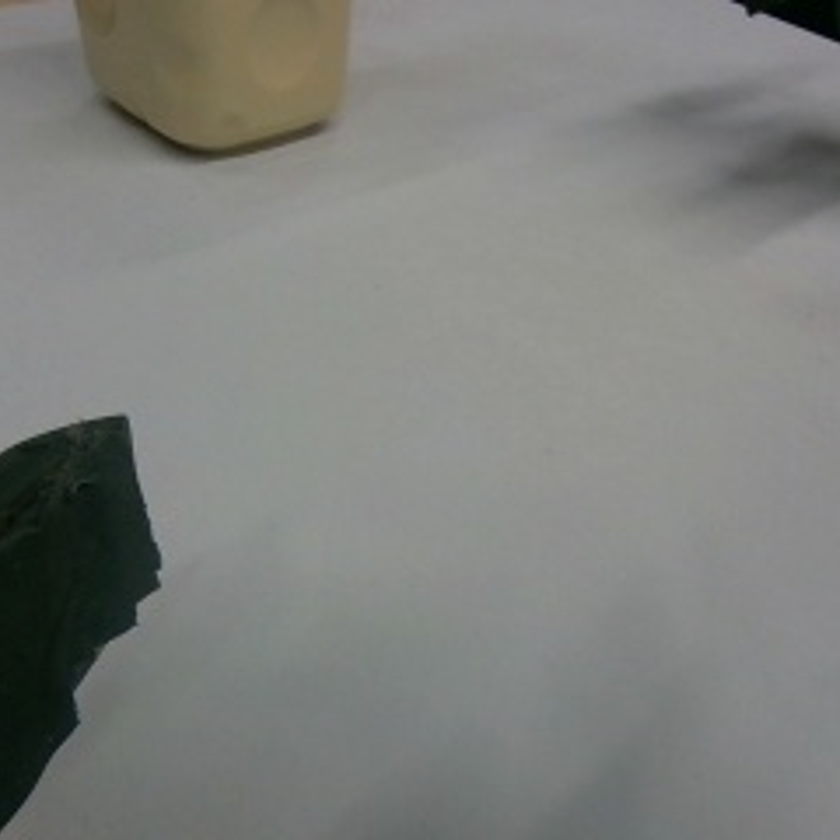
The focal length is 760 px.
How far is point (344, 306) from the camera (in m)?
0.236
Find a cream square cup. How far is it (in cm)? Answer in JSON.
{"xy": [225, 68], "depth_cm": 26.1}
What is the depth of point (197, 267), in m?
0.238
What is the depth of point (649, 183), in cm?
32.8
